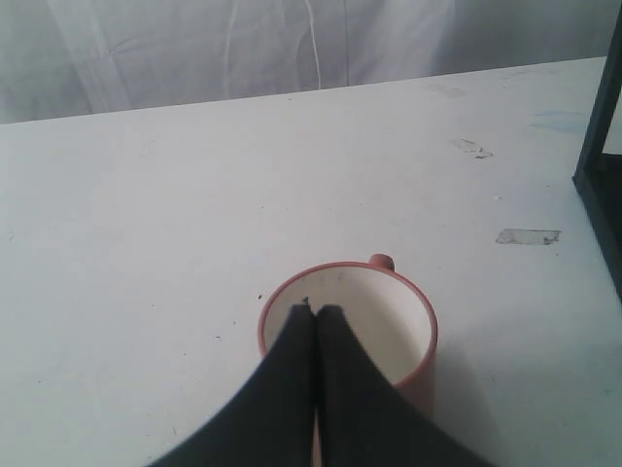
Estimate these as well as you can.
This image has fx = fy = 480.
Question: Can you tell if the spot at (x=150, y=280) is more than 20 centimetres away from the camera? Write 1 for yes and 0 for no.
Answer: 1

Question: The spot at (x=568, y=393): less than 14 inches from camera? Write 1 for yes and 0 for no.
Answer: 1

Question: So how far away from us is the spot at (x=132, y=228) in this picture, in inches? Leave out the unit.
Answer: 17.5

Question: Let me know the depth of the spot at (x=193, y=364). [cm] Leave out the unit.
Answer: 30.6

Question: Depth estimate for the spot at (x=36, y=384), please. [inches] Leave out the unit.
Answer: 11.8

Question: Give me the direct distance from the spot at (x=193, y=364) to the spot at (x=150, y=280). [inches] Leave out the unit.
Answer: 3.9

